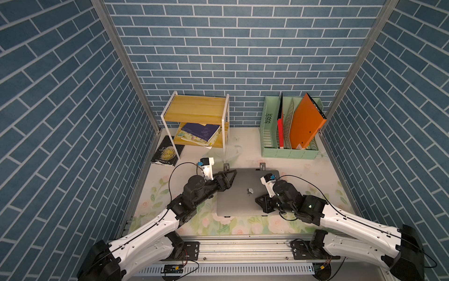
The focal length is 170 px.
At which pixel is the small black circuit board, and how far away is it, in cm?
(177, 268), 72.4 cm
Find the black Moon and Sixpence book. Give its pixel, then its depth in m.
(165, 153), 1.073 m
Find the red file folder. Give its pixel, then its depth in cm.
(280, 118), 86.4 cm
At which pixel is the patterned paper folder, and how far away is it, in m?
(291, 109), 1.066 m
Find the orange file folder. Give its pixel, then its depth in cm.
(312, 120), 87.8 cm
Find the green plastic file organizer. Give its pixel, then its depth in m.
(291, 127), 1.049 m
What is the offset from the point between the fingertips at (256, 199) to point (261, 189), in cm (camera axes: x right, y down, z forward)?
3.7, -2.0, 8.3
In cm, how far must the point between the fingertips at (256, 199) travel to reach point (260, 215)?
13.3
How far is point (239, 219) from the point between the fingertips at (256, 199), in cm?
15.6
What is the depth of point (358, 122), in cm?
92.1
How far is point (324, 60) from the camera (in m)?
0.906
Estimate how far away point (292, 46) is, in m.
0.844
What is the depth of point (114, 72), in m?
0.822
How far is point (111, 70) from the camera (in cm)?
80.0
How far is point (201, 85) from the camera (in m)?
1.005
